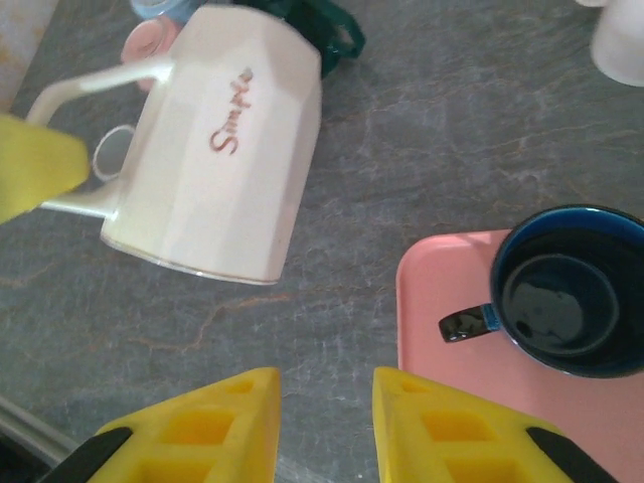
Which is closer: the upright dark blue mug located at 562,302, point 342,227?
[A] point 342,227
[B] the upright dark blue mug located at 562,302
[B] the upright dark blue mug located at 562,302
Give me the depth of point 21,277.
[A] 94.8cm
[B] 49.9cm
[B] 49.9cm
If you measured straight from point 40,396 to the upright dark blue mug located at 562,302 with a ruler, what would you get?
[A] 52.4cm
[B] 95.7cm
[A] 52.4cm
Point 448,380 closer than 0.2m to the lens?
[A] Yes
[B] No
[B] No
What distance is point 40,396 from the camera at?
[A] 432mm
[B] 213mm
[A] 432mm
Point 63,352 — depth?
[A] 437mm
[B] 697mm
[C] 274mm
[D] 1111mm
[A] 437mm
